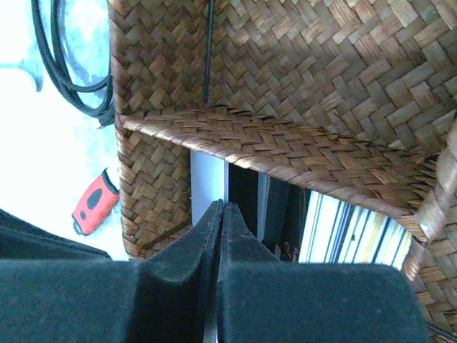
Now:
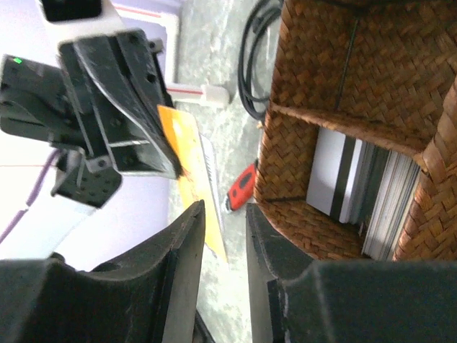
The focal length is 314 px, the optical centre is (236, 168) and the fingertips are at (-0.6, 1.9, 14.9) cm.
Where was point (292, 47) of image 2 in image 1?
[134, 21]
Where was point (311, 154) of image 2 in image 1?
[187, 165]
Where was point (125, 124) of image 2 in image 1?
out of view
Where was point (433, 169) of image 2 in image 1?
[433, 236]
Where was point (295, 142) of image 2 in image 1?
[165, 158]
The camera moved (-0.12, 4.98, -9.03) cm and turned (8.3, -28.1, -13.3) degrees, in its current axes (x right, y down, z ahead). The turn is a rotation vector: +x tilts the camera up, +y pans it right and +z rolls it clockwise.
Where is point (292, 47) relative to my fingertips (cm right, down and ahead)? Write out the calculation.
In image 1: (134, 21)
Lens distortion: small
Without the rotation = (134, 21) rotated by (-8.3, 28.1, 13.3) degrees = (321, 74)
Parallax in x = 321 − 292 = 29 px
Pixels from centre = 321 − 236 = 85 px
Depth = (focal length × move right − pixels from centre × move ahead) ÷ parallax = (314 × (-0.12) − 85 × (-9.03)) ÷ 29 = (-37.68 − (-767.55)) ÷ 29 = 729.87 ÷ 29 = 25.2 cm
Right of the camera = (x − centre x) × depth ÷ focal length = (292 − 236) × 25.2 ÷ 314 = 4.5 cm
Down from the camera = (y − centre y) × depth ÷ focal length = (47 − 168) × 25.2 ÷ 314 = -9.7 cm
From the fingertips = (right, down, depth) − fingertips = (4.5, -9.7, 25.2) − (-0.6, 1.9, 14.9) = (5.1, -11.6, 10.3) cm
Between the fingers? no
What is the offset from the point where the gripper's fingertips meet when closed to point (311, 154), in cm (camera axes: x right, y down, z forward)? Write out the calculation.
In image 1: (187, 165)
Lens distortion: small
Without the rotation = (187, 165) rotated by (-8.3, 28.1, 13.3) degrees = (341, 219)
Parallax in y = 219 − 154 = 65 px
Pixels from centre = 219 − 168 = 51 px
Depth = (focal length × move down − pixels from centre × move ahead) ÷ parallax = (314 × 4.98 − 51 × (-9.03)) ÷ 65 = (1563.72 − (-460.53)) ÷ 65 = 2024.25 ÷ 65 = 31.1 cm
Right of the camera = (x − centre x) × depth ÷ focal length = (311 − 236) × 31.1 ÷ 314 = 7.4 cm
Down from the camera = (y − centre y) × depth ÷ focal length = (154 − 168) × 31.1 ÷ 314 = -1.4 cm
From the fingertips = (right, down, depth) − fingertips = (7.4, -1.4, 31.1) − (-0.6, 1.9, 14.9) = (8.0, -3.3, 16.2) cm
Between the fingers? no
